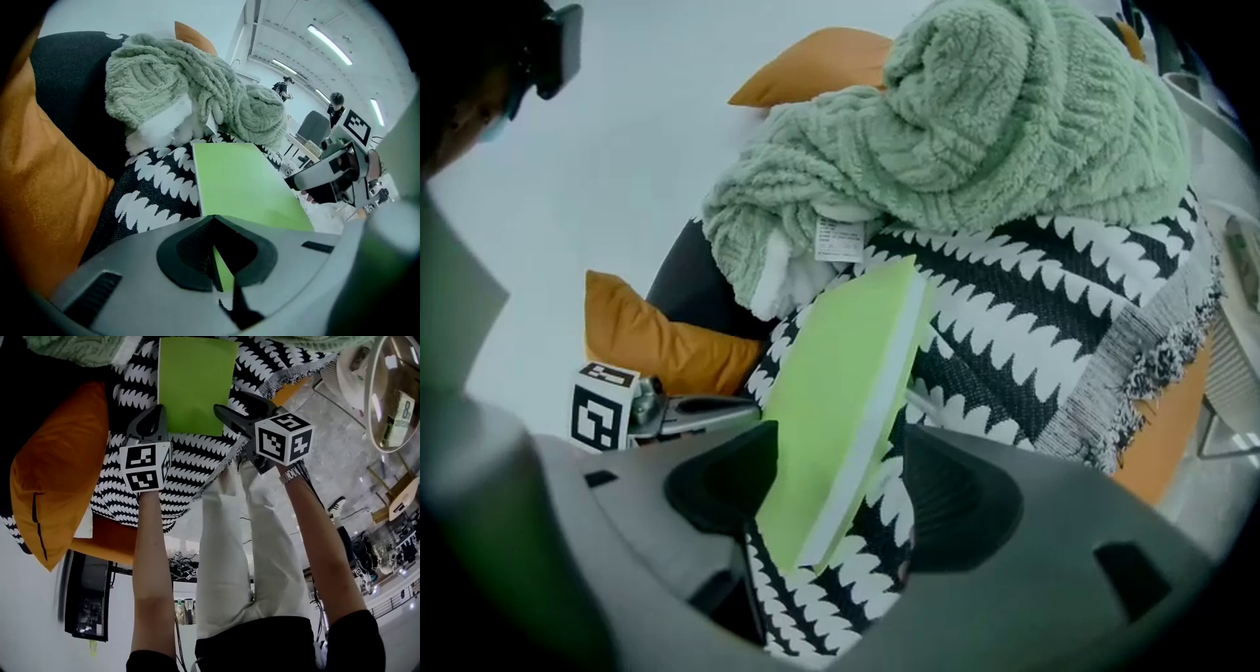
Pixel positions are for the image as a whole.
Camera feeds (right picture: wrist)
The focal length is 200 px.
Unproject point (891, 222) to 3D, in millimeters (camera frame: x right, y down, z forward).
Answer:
(68, -135, 236)

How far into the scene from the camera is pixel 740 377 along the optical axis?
32.1cm

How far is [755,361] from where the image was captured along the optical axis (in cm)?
33.1

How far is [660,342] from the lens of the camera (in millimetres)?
234

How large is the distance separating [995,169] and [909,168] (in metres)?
0.071

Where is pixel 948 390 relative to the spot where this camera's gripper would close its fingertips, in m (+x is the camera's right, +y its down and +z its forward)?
(0.084, -0.007, 0.021)

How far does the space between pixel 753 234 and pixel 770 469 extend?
29.0 centimetres

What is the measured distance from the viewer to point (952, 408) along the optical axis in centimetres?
12.2

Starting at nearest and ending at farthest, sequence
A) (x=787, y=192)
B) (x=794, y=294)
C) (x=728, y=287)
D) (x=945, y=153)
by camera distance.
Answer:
1. (x=945, y=153)
2. (x=787, y=192)
3. (x=794, y=294)
4. (x=728, y=287)

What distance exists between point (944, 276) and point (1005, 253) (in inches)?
2.28

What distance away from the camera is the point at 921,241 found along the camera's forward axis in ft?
0.661

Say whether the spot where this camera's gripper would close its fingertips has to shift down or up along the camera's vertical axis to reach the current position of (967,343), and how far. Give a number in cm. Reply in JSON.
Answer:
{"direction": "up", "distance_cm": 4.1}

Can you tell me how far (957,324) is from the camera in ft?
0.469

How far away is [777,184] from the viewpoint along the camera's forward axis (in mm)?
205

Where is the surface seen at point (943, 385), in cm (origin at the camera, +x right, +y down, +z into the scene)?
(7.5, 4.3, 13.1)

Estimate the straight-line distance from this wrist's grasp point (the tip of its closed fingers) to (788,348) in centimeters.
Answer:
20.4

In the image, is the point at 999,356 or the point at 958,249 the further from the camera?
the point at 958,249

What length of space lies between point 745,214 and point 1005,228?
0.323 m

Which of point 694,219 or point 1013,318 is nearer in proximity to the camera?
point 1013,318

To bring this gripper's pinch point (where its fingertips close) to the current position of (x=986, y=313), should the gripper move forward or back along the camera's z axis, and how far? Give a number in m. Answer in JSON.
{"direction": "forward", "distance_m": 0.022}

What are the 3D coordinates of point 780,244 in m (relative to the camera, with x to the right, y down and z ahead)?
(-0.080, -0.113, 0.257)

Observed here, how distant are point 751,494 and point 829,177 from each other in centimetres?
25.6

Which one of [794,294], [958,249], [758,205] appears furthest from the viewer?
[794,294]

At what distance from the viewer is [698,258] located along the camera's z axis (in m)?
0.354

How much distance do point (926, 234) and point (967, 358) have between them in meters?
0.137

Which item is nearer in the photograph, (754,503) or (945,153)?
(754,503)

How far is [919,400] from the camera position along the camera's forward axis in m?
0.143
